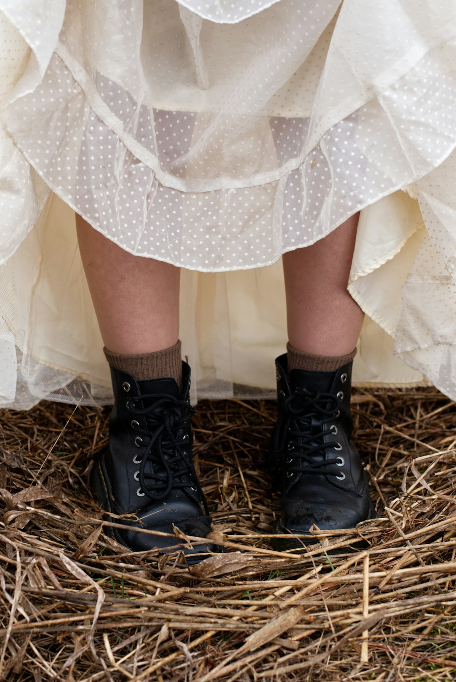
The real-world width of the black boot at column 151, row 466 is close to 0.118m.
